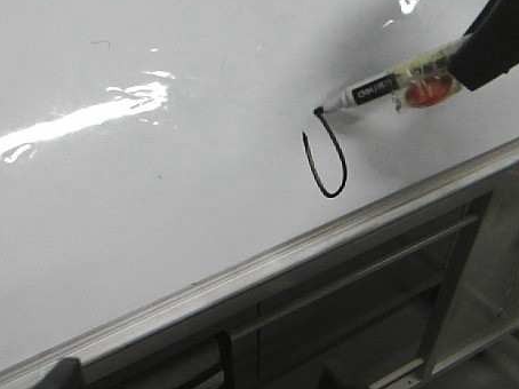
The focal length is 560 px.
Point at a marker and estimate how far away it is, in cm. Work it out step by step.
Pixel: (420, 81)
Edge pixels: (393, 68), (410, 105)
Apparent span = √((410 − 393)² + (105 − 68)²) = 41 px
Physical span ≈ 2.6 cm
Depth = focal length × physical span / apparent span = 560 × 2.6 / 41 = 35.5 cm
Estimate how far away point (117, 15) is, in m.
0.33
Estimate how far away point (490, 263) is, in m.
0.65
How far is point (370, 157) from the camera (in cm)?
41.0
